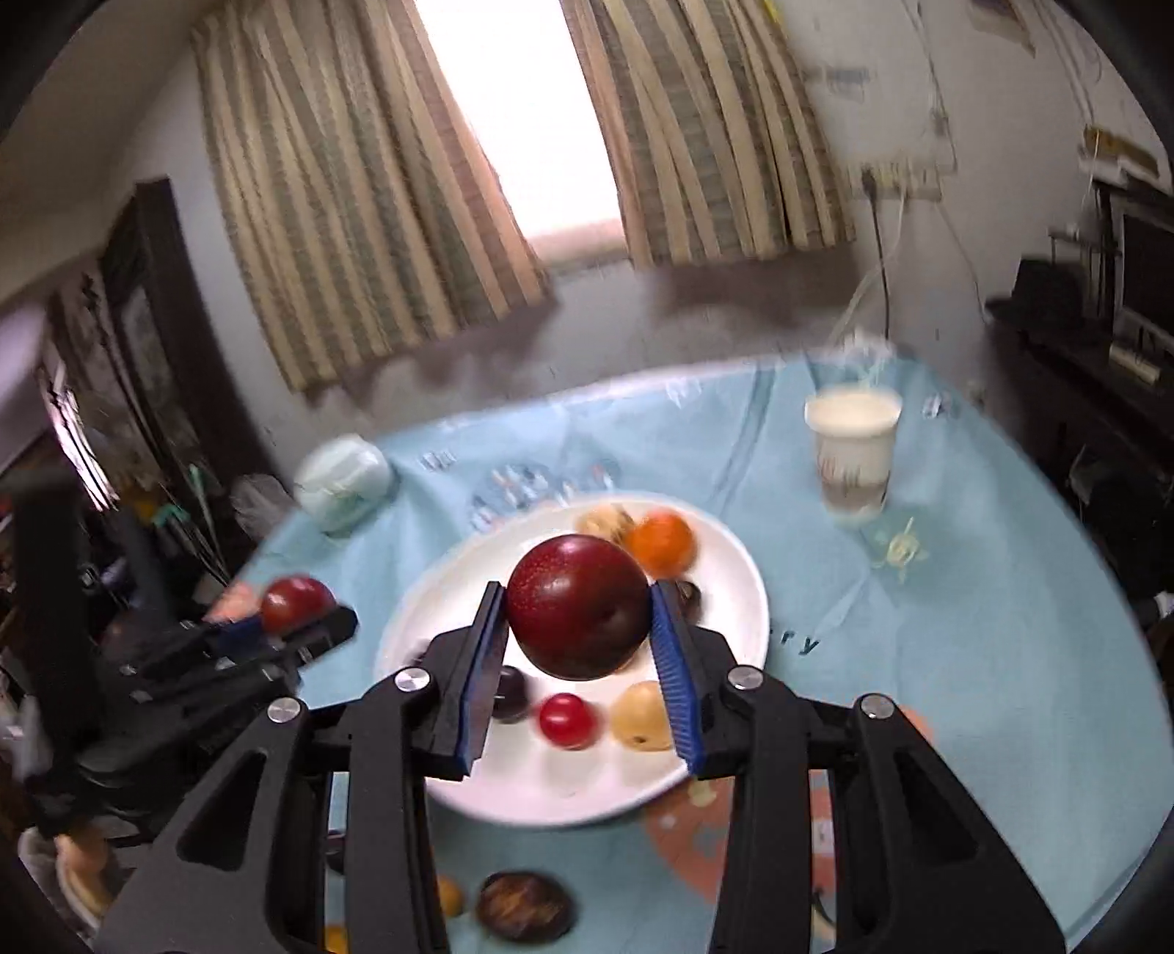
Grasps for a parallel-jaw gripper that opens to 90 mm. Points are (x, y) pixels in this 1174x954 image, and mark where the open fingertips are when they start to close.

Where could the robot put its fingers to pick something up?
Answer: [[544, 770], [591, 685]]

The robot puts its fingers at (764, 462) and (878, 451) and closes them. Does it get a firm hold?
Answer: No

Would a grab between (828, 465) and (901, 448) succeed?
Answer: No

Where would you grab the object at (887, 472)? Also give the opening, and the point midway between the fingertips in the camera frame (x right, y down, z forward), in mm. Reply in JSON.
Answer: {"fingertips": [[799, 446], [912, 440]], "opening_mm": 90, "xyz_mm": [201, -26, 286]}

